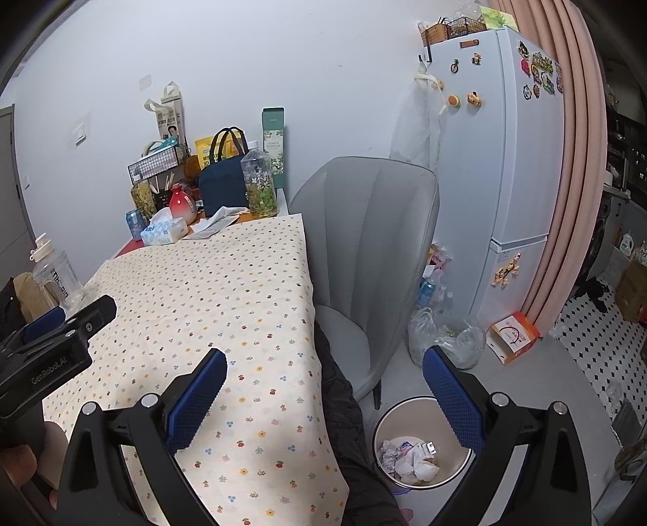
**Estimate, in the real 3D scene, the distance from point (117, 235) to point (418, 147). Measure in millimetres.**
1619 millimetres

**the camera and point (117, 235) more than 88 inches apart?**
no

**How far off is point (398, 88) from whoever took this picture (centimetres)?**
87.7 centimetres

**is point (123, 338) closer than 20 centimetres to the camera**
no

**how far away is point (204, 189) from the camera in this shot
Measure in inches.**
28.0 inches

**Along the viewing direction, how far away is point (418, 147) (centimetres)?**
100.5 centimetres

